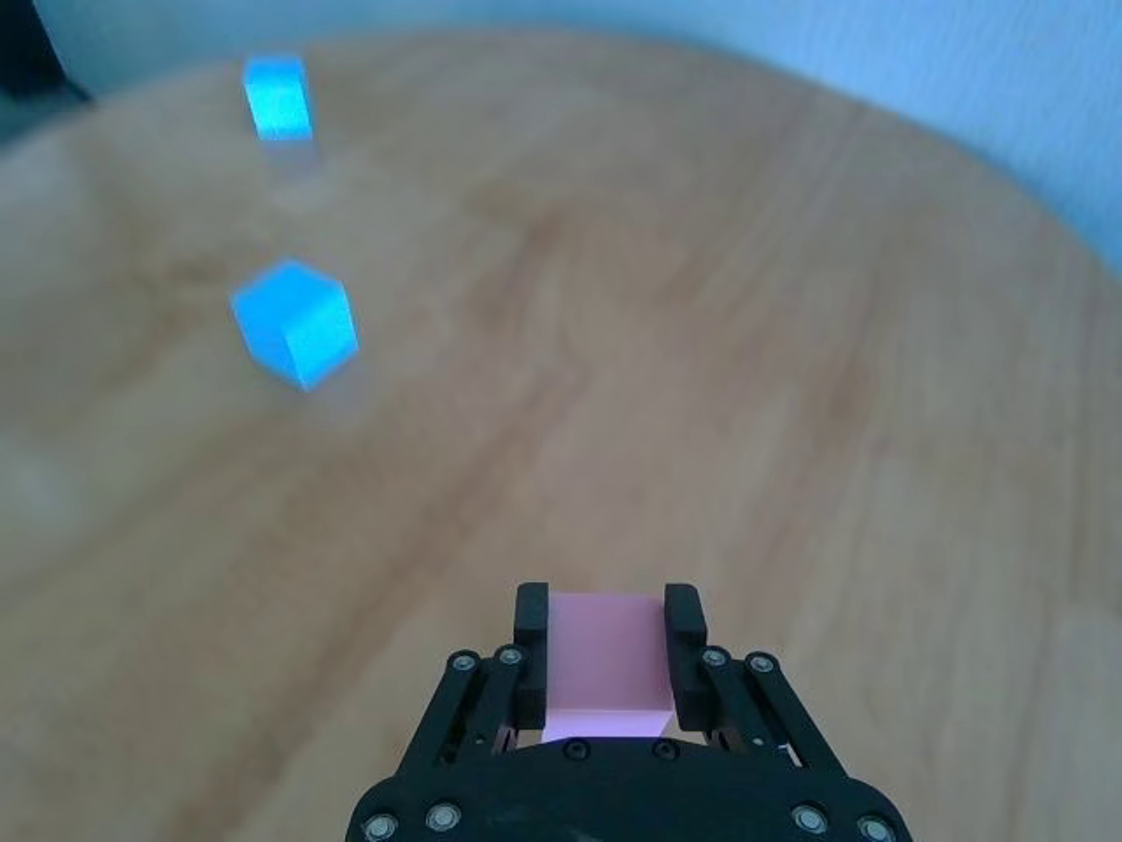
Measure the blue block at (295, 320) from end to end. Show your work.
Real span ≈ 4.4 cm
Opposite edges: (264, 274), (331, 371)
Apparent span = √((331 − 264)² + (371 − 274)²) = 118 px
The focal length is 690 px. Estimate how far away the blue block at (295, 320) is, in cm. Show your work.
Depth = focal length × real span / apparent span = 690 × 4.4 / 118 = 25.7 cm
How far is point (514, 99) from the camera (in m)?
0.45
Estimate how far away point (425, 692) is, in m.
0.20
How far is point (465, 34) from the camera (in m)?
0.51
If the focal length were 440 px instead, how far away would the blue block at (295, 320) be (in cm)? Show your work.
Depth = focal length × real span / apparent span = 440 × 4.4 / 118 = 16.4 cm
